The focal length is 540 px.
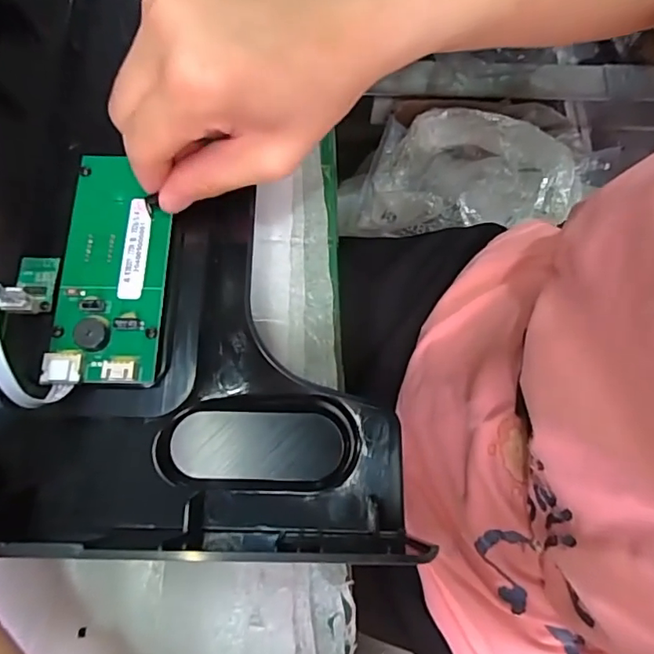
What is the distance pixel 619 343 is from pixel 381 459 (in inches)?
4.95

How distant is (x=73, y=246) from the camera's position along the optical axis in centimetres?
24.1

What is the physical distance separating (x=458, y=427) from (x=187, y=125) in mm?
237

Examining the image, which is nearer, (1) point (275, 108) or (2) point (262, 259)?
(1) point (275, 108)

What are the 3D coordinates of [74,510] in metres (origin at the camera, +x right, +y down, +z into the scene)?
(-0.093, 0.068, 0.198)

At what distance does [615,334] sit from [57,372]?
0.244 metres

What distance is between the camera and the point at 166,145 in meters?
0.197

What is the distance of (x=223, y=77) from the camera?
175mm

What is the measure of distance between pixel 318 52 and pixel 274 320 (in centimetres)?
11.4

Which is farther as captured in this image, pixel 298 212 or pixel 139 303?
pixel 298 212

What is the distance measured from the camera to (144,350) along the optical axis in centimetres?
22.8

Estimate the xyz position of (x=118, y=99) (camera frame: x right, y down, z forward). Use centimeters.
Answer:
(-8.2, -8.9, 20.6)

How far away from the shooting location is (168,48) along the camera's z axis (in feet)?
0.571

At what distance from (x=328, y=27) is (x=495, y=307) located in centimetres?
22.3

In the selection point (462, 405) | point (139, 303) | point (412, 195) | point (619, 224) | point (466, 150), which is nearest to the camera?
point (139, 303)

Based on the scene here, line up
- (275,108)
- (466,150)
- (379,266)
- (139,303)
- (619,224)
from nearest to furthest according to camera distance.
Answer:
(275,108), (139,303), (619,224), (379,266), (466,150)

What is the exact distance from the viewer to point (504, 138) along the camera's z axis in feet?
2.825

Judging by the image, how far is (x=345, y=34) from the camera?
19.7 centimetres

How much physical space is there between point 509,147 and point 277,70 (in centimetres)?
77.5

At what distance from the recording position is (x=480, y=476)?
0.323 m

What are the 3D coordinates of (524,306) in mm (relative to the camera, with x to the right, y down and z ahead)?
(127, -14, 351)

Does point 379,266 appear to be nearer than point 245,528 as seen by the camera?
No

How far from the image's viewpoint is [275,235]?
0.854 ft
